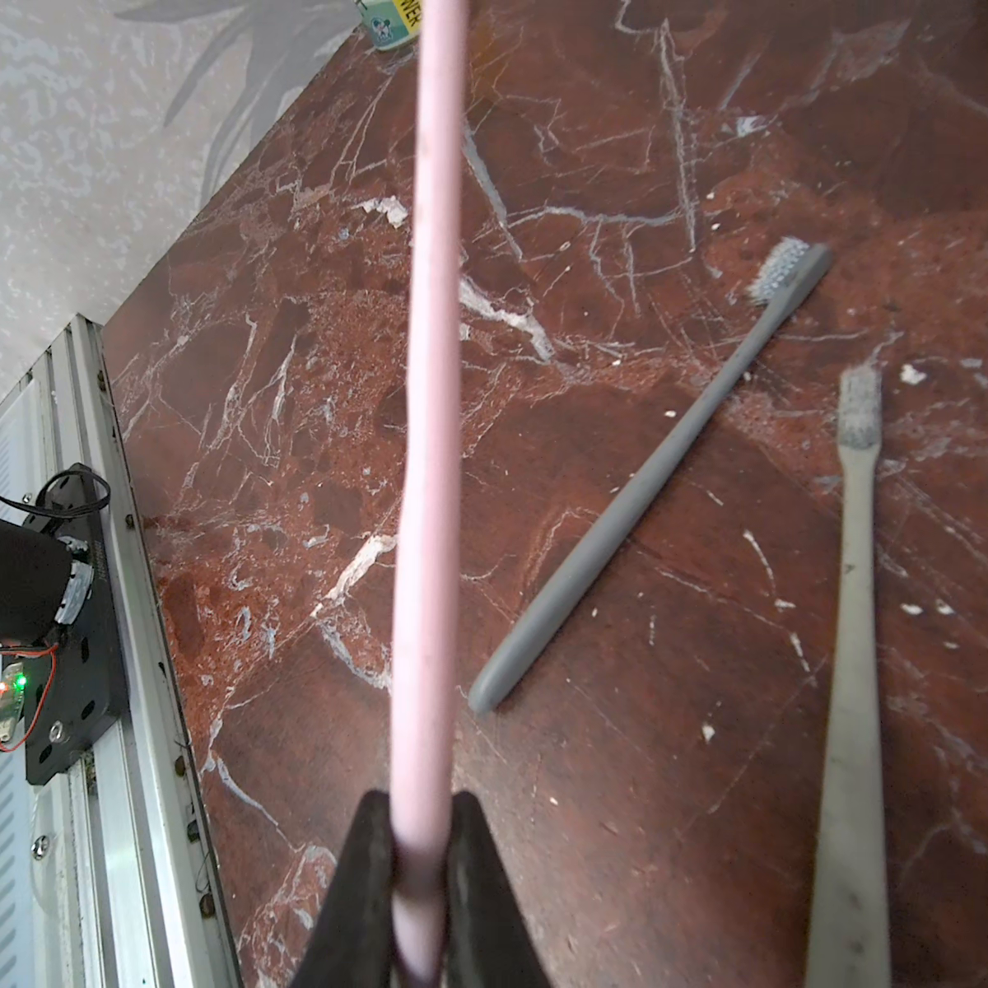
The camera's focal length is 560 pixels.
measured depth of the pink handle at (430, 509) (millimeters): 85
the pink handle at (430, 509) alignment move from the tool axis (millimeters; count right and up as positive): (2, 48)
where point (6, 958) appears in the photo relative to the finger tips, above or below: below
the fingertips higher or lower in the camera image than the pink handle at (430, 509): lower
